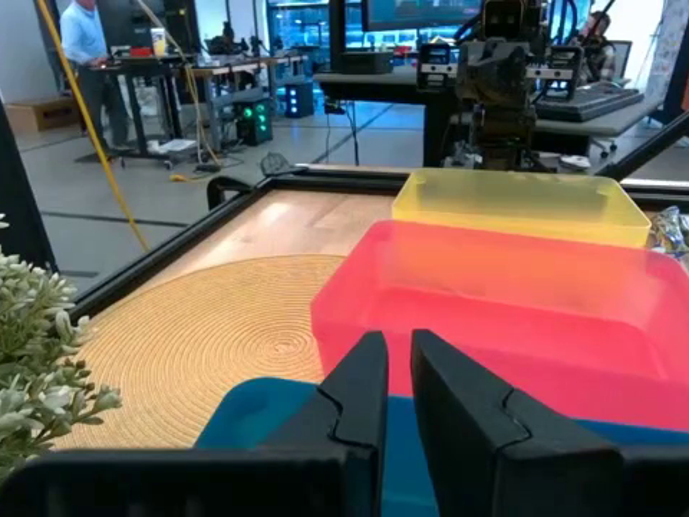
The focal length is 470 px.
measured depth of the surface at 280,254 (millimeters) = 567
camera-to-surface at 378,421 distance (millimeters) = 65
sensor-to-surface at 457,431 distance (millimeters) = 73
